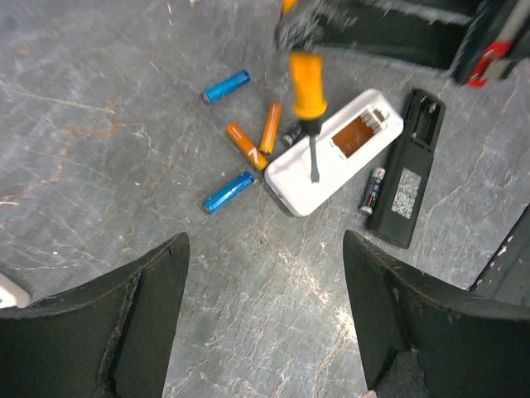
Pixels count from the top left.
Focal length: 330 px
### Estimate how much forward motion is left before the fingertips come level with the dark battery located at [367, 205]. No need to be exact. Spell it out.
nine centimetres

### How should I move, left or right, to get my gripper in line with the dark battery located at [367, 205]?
right

